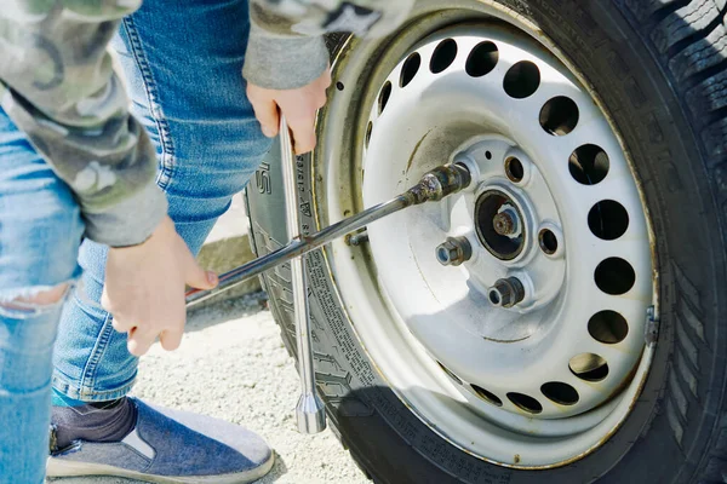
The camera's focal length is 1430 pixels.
the chrome lug wrench at <313, 242> camera distance = 1.2 m
point <139, 56> camera distance = 1.2 m
point <534, 304> camera distance = 1.3 m
point <645, 171> camera distance = 1.1 m
point <458, 311> camera distance = 1.4 m
the chrome lug wrench at <313, 242> to point <645, 171> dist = 0.3 m
est. distance point <534, 304> to point <139, 56> = 0.4 m
